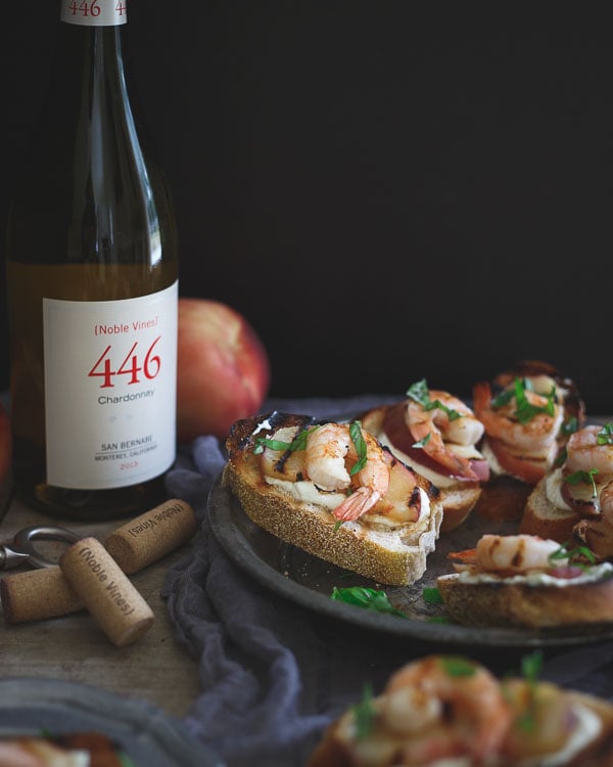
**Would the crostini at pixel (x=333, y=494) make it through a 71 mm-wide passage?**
yep

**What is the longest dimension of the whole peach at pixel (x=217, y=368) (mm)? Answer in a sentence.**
The object referred to as the whole peach at pixel (x=217, y=368) is roughly 66 mm long.

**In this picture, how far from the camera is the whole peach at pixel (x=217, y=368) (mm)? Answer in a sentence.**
From where the picture was taken, the whole peach at pixel (x=217, y=368) is about 783 mm away.

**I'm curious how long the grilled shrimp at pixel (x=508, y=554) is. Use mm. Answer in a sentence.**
Taking its longest dimension, the grilled shrimp at pixel (x=508, y=554) measures about 40 mm.

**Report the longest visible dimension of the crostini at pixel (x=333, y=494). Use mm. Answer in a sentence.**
The overall length of the crostini at pixel (x=333, y=494) works out to 94 mm.

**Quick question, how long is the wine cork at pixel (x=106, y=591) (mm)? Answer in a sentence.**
Judging from the image, the wine cork at pixel (x=106, y=591) is about 44 mm long.

